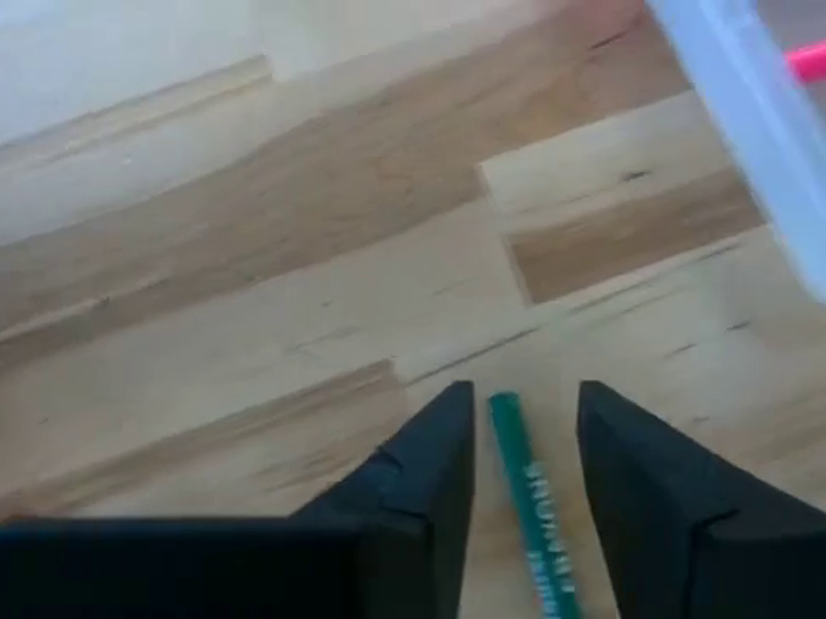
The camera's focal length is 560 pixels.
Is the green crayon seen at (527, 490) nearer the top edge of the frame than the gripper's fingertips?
no

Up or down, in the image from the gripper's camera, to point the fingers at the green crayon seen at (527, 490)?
down

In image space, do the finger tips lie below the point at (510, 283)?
yes

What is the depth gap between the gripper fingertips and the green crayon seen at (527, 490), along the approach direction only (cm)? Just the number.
2.7

